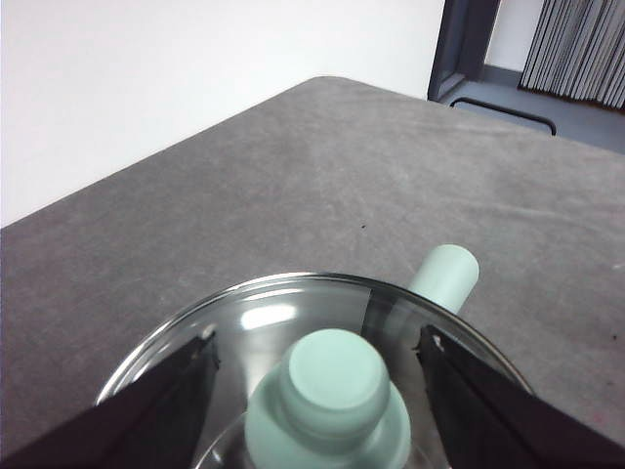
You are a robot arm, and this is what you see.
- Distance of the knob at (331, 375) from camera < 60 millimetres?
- no
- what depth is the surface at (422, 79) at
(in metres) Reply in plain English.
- In this image, the depth of the surface at (422, 79) is roughly 1.297 metres.
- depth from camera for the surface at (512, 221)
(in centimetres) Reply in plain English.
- The surface at (512, 221) is at a depth of 49.6 centimetres.
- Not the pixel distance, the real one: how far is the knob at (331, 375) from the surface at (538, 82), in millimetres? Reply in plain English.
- Straight-line distance, the knob at (331, 375) to the surface at (538, 82): 3362 millimetres.
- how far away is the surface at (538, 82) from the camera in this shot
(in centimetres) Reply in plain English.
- The distance between the lens and the surface at (538, 82) is 296.5 centimetres.
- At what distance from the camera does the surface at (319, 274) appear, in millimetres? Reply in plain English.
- Relative to the camera, the surface at (319, 274) sits at a depth of 213 millimetres.
